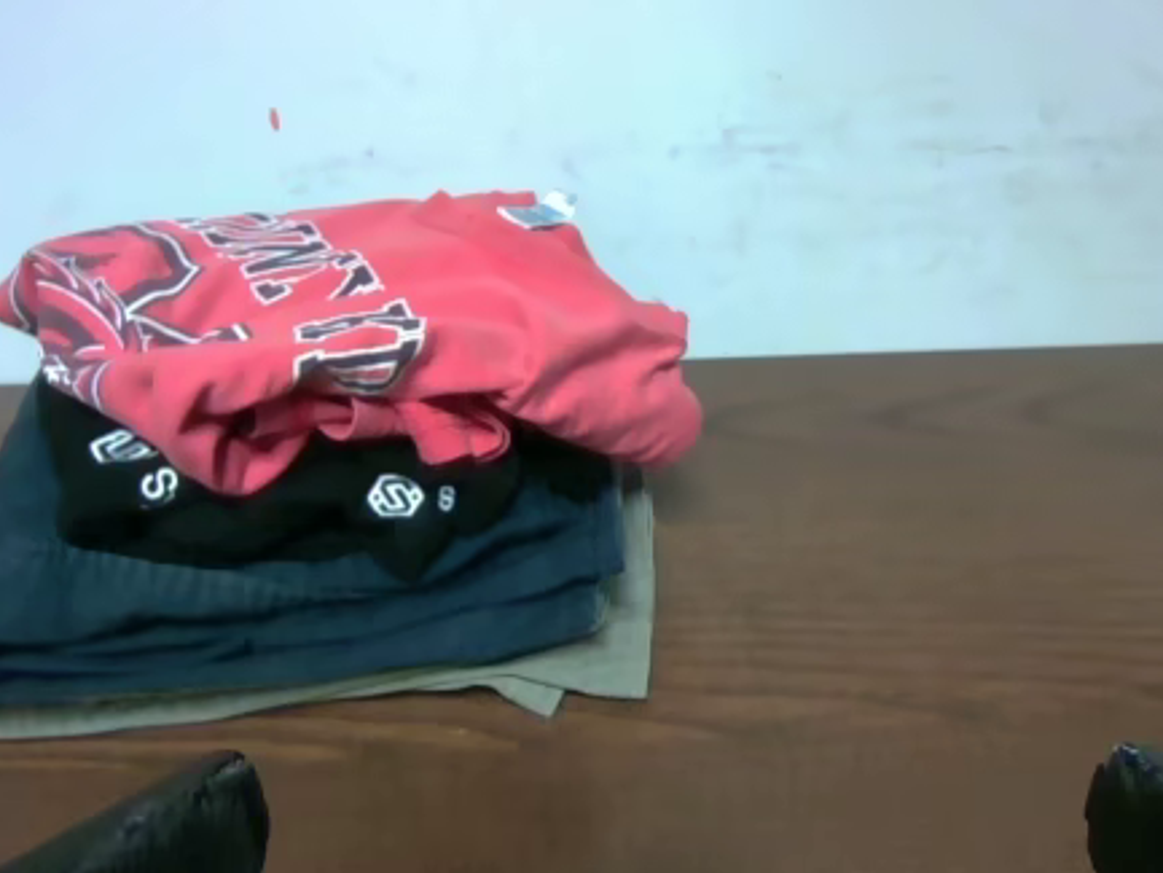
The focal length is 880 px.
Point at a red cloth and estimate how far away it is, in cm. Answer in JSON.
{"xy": [385, 318], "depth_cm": 30.7}
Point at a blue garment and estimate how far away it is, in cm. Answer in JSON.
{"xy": [44, 621], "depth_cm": 28.3}
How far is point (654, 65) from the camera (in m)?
0.522
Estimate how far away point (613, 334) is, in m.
0.357
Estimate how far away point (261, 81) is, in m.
0.513
